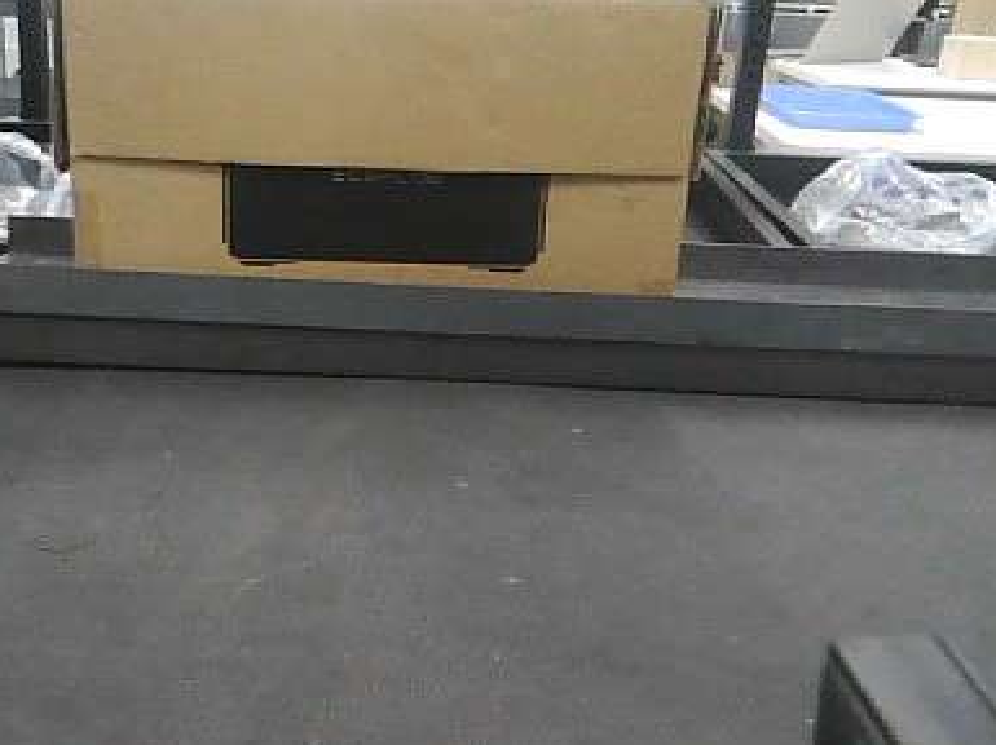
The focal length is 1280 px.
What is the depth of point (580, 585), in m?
0.703
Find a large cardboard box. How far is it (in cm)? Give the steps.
Location: (285, 117)
Opposite edges: (66, 105), (696, 134)
Apparent size = sqrt((696 - 66)^2 + (134 - 105)^2) = 631 px
Physical size: about 45.0 cm
Distance from the camera = focal length * physical size / apparent size = 1280 * 45.0 / 631 = 91.3 cm
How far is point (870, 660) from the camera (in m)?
0.100
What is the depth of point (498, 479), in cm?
81.8
